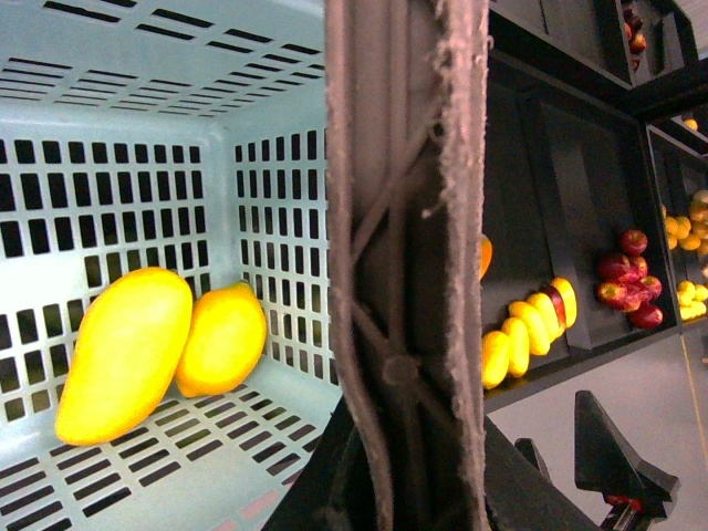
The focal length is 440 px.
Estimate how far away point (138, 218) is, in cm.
31.1
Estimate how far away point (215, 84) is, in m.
0.25
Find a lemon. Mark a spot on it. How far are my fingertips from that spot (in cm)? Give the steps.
Where the fingertips would meet: at (391, 364), depth: about 10.2 cm
Lemon: at (222, 337), depth: about 31.1 cm
Ahead = object depth - fingertip depth = 31.1 - 10.2 = 20.9 cm
Right of the fingertips: about -10.1 cm
Down from the fingertips: about 2.6 cm
Total distance = sqrt(ahead^2 + right^2 + down^2) = sqrt(20.9^2 + (-10.1)^2 + 2.6^2) = 23.4 cm
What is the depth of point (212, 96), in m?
0.27
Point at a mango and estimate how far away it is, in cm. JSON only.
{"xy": [123, 354], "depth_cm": 26.1}
